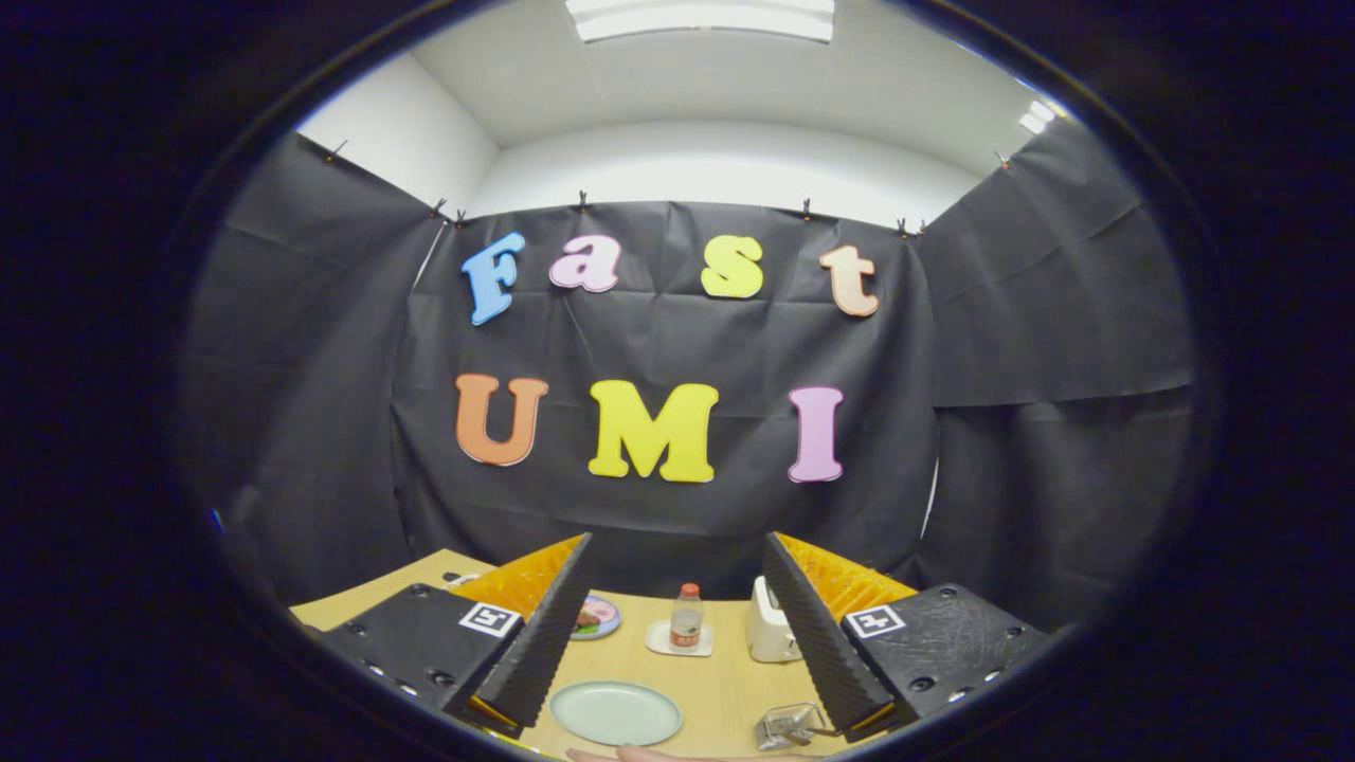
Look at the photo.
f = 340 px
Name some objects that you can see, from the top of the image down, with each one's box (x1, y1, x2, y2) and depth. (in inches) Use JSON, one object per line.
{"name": "black curtain", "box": [393, 202, 936, 598], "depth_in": 40.8}
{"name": "blue foam letter", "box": [462, 232, 525, 326], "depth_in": 43.0}
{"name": "yellow foam letter", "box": [701, 235, 763, 298], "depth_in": 42.2}
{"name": "pink foam letter", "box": [549, 235, 621, 293], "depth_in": 42.5}
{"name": "orange foam letter", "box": [455, 374, 548, 466], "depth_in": 38.1}
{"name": "yellow foam letter", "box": [588, 380, 719, 483], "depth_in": 37.6}
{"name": "bottle with red cap", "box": [670, 582, 703, 652], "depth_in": 18.8}
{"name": "colorful plate", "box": [571, 595, 621, 640], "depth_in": 23.8}

